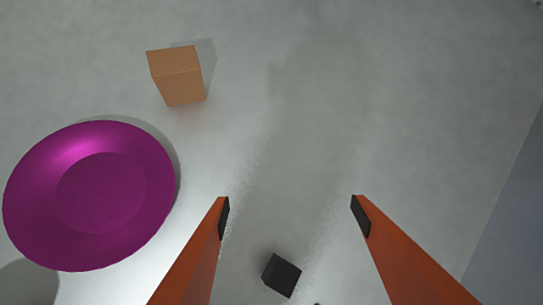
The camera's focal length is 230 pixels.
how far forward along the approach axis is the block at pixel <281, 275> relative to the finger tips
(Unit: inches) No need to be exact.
5

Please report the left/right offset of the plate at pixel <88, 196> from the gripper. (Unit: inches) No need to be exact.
left: 11

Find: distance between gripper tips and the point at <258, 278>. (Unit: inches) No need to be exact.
11

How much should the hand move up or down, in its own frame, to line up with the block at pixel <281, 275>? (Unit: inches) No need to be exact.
down: 8

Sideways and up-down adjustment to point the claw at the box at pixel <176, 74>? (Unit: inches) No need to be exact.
left: 5 / up: 2

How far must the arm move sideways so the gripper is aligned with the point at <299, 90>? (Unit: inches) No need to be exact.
right: 2

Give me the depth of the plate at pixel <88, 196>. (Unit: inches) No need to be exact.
13

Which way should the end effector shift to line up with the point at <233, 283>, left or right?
left

